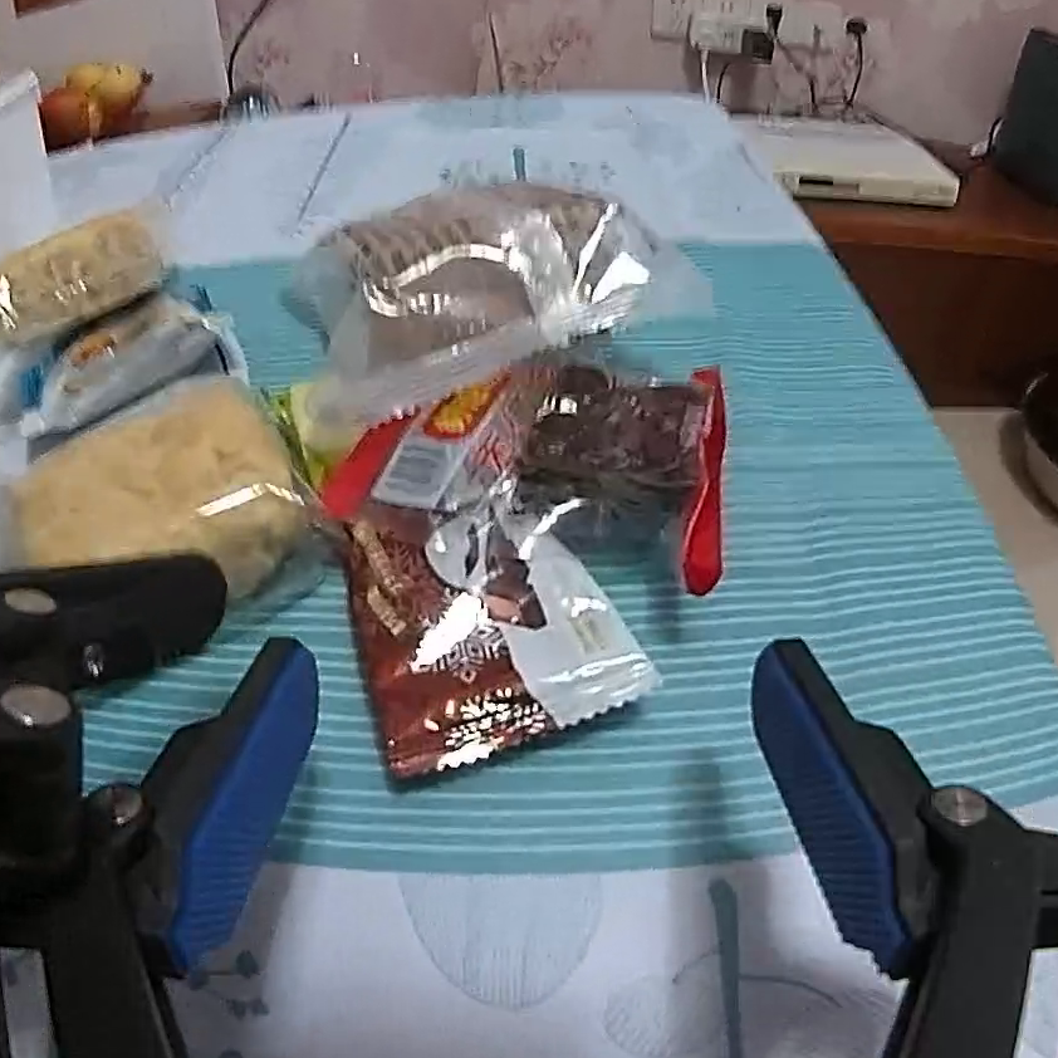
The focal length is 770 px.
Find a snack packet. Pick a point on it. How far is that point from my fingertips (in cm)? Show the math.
Where the fingertips would meet: pixel (540, 658), depth ≈ 12.9 cm
Snack packet: pixel (422, 298), depth ≈ 17.6 cm
Forward = object depth − fingertip depth = 17.6 − 12.9 = 4.7 cm
Right of the fingertips ≈ -2.7 cm
Down from the fingertips ≈ -7.1 cm
Straight-line distance = √(forward² + right² + down²) = √(4.7² + (-2.7)² + (-7.1)²) = 8.9 cm
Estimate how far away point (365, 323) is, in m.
0.174
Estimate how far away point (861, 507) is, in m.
0.189
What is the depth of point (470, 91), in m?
1.229
